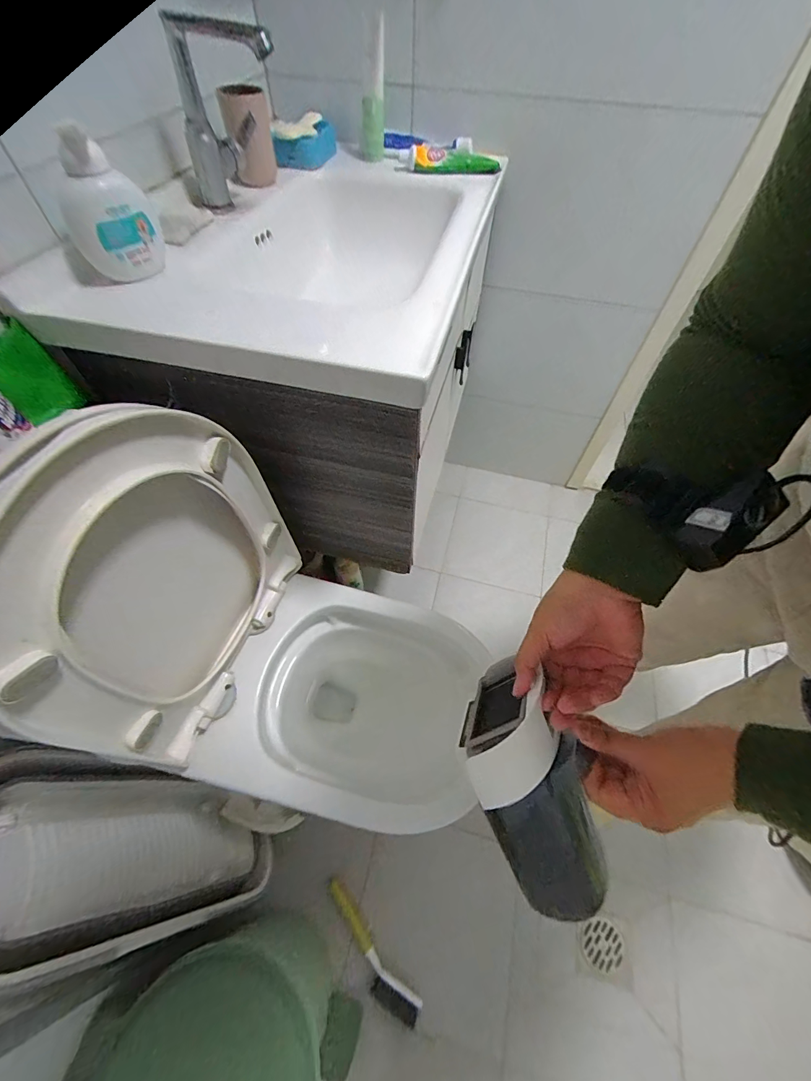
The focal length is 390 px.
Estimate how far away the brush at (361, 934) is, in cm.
74.1
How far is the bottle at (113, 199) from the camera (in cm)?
45.1
